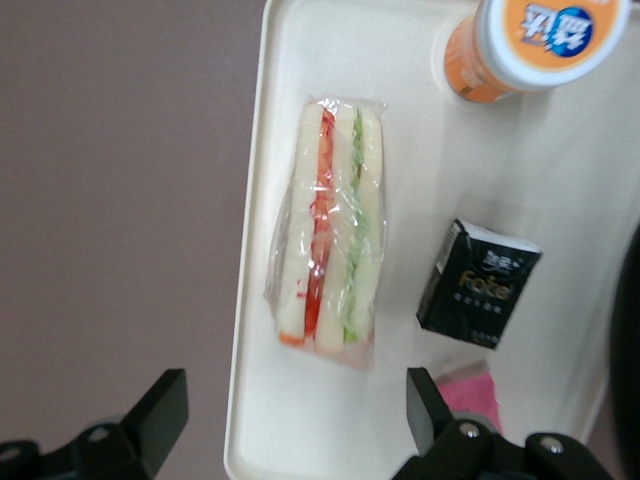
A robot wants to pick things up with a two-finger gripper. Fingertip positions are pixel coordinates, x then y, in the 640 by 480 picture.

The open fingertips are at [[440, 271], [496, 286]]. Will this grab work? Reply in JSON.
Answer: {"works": false, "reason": "too_narrow"}

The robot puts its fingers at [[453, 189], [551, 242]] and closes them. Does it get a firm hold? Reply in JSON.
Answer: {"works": false, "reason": "slips"}

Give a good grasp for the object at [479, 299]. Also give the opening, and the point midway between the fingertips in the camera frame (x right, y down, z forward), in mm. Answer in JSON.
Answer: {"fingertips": [[419, 239], [530, 283]], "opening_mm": 80, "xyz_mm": [100, 14, 254]}

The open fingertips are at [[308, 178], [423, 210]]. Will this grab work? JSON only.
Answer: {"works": false, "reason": "slips"}

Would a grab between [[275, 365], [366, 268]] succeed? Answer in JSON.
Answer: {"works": false, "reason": "slips"}

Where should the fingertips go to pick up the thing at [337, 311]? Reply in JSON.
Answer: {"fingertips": [[268, 246], [395, 284]]}

